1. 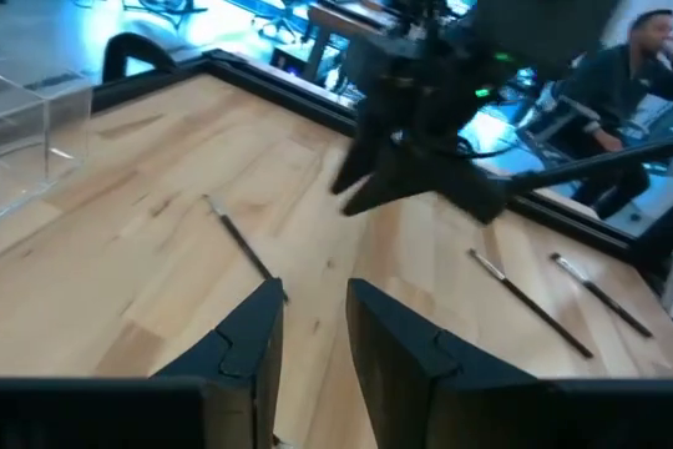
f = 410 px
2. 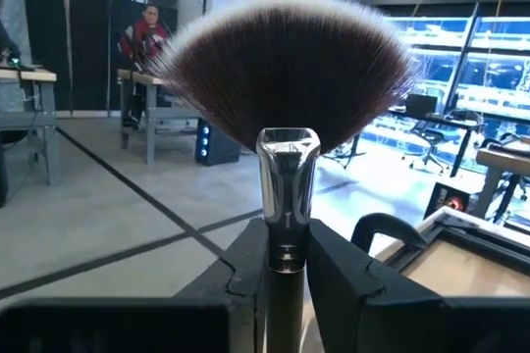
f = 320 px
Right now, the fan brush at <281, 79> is 5 centimetres from the gripper tips.
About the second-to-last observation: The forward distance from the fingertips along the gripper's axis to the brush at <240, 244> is 23 centimetres.
